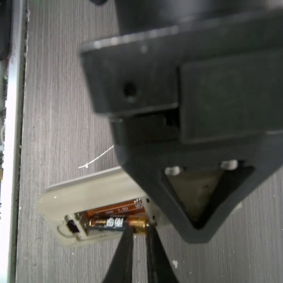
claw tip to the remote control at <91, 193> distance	3.6 cm.
